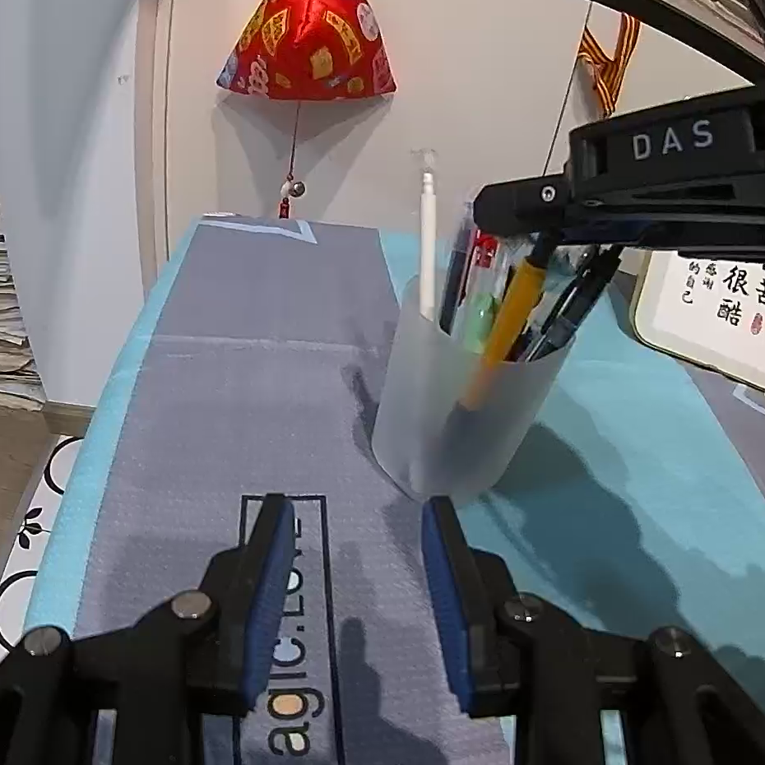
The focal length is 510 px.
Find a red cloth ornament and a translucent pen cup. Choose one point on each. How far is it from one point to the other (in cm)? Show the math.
Red cloth ornament: pixel (313, 40), depth ≈ 38.8 cm
Translucent pen cup: pixel (437, 445), depth ≈ 21.8 cm
Difference in the image plane ≈ 35.3 cm
Depth difference = 38.8 - 21.8 = 17.0 cm
Distance = √(difference in the image plane² + depth difference²) = √(35.3² + 17.0²) = 39.2 cm
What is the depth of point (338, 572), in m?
0.207
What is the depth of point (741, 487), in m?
0.284
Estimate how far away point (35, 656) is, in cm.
6.0
